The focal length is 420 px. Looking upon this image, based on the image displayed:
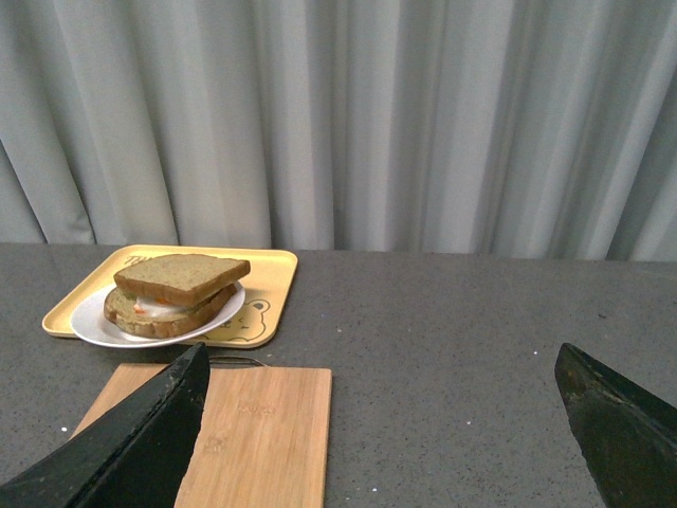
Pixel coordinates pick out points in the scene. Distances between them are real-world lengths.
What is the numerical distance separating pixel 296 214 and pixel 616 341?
0.497 metres

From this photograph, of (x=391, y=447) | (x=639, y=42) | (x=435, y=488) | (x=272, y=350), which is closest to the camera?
(x=435, y=488)

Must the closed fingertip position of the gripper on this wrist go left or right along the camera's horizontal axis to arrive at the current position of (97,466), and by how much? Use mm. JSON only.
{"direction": "left", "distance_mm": 44}

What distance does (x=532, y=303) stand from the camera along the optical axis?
1.955 feet

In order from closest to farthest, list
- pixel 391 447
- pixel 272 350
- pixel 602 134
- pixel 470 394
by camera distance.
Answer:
pixel 391 447 < pixel 470 394 < pixel 272 350 < pixel 602 134

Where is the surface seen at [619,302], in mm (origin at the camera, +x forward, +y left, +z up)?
(597, -401, -61)

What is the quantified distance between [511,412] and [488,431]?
0.125ft

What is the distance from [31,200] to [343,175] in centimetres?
52.6

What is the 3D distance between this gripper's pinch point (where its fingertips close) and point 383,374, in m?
0.394

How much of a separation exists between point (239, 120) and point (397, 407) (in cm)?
45.9

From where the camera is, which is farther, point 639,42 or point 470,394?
point 639,42

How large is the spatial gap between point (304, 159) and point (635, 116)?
484 millimetres

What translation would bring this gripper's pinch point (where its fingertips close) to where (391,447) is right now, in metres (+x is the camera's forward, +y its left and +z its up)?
(0.296, -0.042, -0.155)

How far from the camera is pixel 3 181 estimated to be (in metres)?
0.690

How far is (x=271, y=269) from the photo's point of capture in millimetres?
676

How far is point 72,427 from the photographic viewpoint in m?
0.419

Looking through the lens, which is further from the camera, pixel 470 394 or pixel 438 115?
pixel 438 115

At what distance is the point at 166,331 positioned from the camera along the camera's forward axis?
18.80 inches

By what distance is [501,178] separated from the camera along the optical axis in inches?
27.23

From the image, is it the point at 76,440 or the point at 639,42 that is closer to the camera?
the point at 76,440

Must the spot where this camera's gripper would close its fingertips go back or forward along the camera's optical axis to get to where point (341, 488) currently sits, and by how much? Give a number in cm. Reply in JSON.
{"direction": "forward", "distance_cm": 26.1}

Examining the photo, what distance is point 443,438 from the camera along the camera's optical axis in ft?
1.327

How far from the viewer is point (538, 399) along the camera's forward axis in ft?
1.463

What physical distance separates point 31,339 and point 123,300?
0.142 m

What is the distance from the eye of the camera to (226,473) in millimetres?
361

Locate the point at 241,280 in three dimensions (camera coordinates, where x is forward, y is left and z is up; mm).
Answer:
(648, 150, -33)

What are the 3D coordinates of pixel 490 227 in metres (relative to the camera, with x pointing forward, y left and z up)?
(0.733, -0.263, 0.056)
